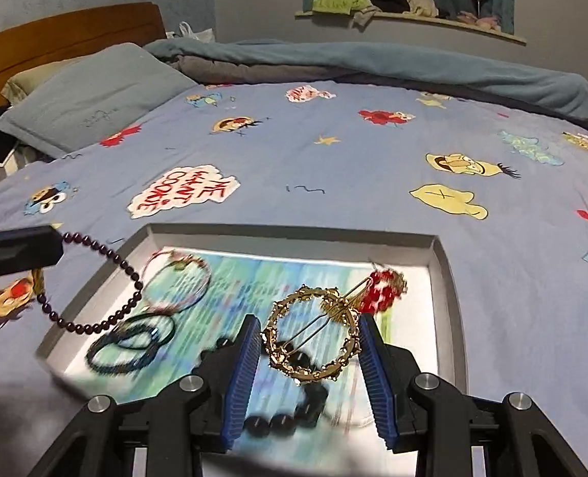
- How much distance separates the camera from the tray seen at (453, 301)? Tell me briefly.
- I'd say 0.186 m.
- Estimate the camera's range to point (238, 465). Tell me briefly.
- That's 0.143 m.
- Estimate how far from the lens point (148, 58) is. Tell me briefly.
- That's 1.020 m.
- Point (76, 142) is how far from the camera? Tell me briefly.
- Roughly 0.643 m.
